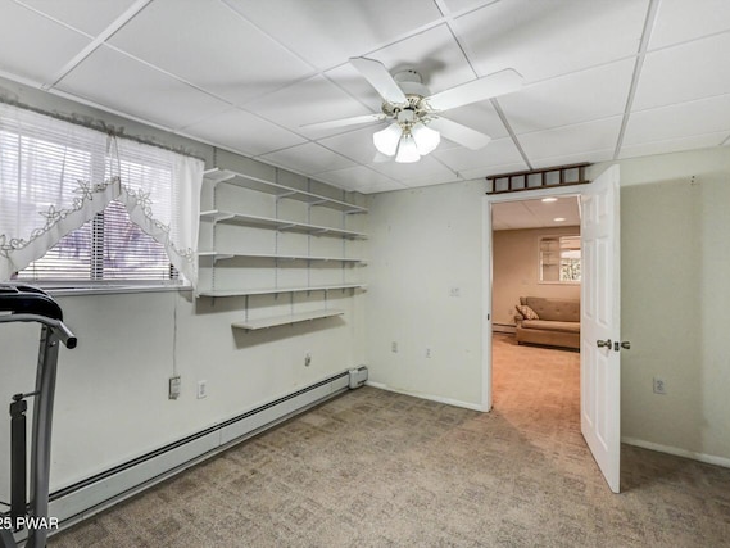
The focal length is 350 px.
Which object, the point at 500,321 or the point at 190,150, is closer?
the point at 190,150

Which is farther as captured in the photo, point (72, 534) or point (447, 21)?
point (72, 534)

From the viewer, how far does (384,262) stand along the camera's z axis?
13.6 feet

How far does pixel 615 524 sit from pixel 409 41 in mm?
2650

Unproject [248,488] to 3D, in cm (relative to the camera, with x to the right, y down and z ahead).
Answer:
(-74, 136, 225)

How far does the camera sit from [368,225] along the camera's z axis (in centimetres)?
425

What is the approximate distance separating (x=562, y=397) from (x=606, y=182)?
8.23 ft

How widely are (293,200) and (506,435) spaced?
2836mm

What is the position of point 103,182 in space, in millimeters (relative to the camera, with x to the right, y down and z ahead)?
(-1505, -526, 2071)

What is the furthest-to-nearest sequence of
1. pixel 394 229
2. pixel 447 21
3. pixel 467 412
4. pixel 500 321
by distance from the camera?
1. pixel 500 321
2. pixel 394 229
3. pixel 467 412
4. pixel 447 21

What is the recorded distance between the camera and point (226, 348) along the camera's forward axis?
2815mm

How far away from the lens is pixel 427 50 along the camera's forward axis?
146 cm

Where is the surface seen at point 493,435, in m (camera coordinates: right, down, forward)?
(1.09, 1.36, 2.93)

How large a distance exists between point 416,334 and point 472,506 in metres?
1.97

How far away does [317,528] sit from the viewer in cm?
190

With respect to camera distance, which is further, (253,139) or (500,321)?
(500,321)

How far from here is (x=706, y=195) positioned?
2.53m

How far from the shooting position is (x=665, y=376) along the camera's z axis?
2659 mm

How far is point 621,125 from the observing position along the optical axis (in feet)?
7.06

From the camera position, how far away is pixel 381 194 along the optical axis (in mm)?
4136

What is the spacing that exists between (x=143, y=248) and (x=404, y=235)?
99.7 inches

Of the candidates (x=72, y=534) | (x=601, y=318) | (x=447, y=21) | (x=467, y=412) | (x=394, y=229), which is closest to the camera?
(x=447, y=21)

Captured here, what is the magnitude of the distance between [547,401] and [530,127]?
2.86 metres
